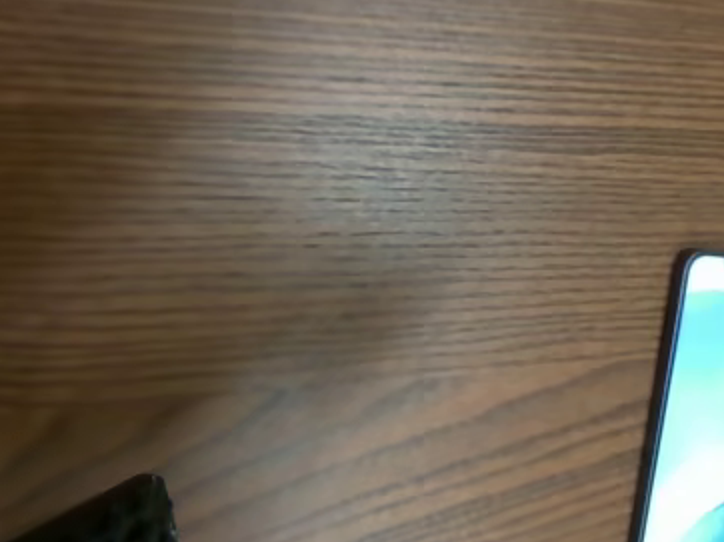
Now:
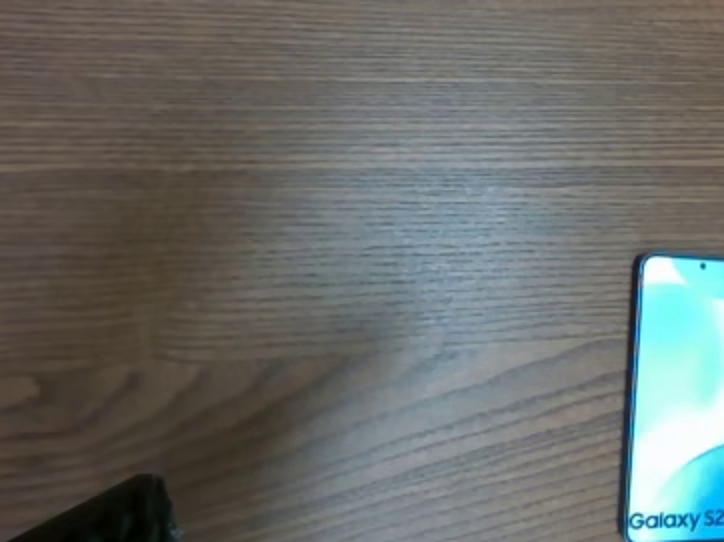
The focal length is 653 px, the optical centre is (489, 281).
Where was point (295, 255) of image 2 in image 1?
[202, 243]
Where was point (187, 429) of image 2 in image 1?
[35, 500]
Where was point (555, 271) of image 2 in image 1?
[574, 270]
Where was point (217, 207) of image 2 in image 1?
[72, 166]
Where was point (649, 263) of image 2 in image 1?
[696, 264]
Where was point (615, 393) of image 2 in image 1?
[634, 426]
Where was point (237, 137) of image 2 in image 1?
[103, 52]
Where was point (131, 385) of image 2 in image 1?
out of view
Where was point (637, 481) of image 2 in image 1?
[651, 532]
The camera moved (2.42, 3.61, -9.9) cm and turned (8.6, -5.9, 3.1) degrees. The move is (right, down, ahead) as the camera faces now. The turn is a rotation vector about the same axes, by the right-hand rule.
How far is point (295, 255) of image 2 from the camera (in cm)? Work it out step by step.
Same point in image 1: (202, 243)
Lens distortion: small
Corrected for the turn = (202, 243) rotated by (-8.6, 5.9, -3.1) degrees = (279, 354)
Disparity in y = 354 − 255 = 99 px
Pixels from centre = 354 − 281 = 73 px
Depth = (focal length × move down − pixels from centre × move ahead) / disparity = (653 × 3.61 − 73 × (-9.9)) / 99 = (2357.33 − (-722.7)) / 99 = 3080.03 / 99 = 31.1 cm
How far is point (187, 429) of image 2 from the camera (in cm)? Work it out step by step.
Same point in image 1: (35, 500)
Lens distortion: too large to triangulate
Depth by eye ≈ 29.6 cm
